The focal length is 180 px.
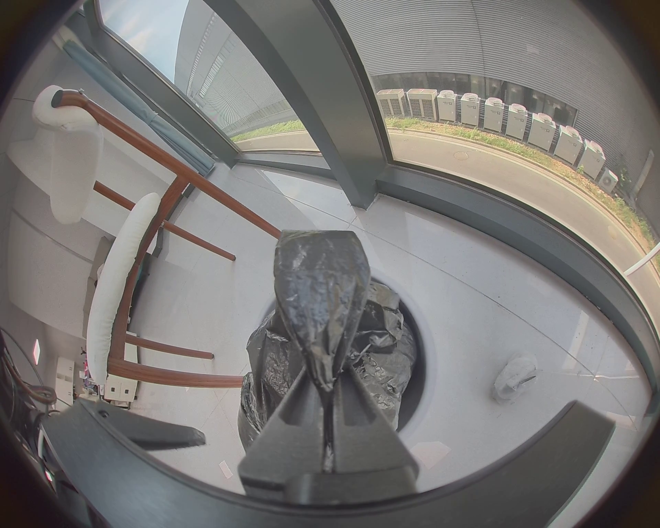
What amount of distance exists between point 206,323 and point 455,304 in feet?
2.953

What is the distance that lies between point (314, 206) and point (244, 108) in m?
0.691

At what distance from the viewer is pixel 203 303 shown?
2.443ft

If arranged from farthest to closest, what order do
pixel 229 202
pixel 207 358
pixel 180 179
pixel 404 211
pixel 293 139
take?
pixel 293 139 → pixel 207 358 → pixel 404 211 → pixel 229 202 → pixel 180 179

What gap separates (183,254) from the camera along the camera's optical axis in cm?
113.2

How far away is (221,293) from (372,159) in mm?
756

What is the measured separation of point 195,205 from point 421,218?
2003 mm

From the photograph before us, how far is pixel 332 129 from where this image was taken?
307 millimetres

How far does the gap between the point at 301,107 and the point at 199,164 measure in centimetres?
216.5

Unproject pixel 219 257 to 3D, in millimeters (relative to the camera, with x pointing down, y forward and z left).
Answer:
(-36, 821, 558)

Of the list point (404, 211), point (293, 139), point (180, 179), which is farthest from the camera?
point (293, 139)

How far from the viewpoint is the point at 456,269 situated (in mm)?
346

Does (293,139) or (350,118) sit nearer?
(350,118)

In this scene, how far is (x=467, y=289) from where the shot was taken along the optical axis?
32.0 centimetres

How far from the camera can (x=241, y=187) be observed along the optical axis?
1.046m

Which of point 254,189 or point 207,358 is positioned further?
point 254,189

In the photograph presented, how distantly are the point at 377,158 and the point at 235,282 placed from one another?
67.1cm

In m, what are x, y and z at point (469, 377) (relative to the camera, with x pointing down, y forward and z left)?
(0.221, 0.255, -0.275)

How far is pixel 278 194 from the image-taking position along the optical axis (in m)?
0.781

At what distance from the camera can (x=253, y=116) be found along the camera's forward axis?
2.293 ft

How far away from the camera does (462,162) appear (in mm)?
321

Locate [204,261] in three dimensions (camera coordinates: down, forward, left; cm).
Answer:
(-1.4, 89.0, 70.5)
